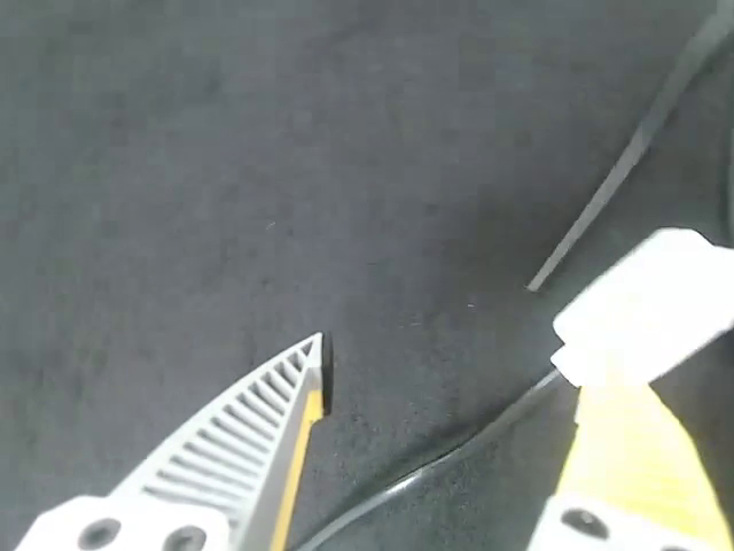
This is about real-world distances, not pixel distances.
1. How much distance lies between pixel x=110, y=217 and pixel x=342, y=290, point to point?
93mm
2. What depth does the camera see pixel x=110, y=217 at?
198mm
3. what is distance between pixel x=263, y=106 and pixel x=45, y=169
89mm
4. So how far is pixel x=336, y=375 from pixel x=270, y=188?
72mm
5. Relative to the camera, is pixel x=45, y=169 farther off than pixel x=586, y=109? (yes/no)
yes
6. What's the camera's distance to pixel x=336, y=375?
190mm
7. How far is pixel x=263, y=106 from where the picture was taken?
185mm
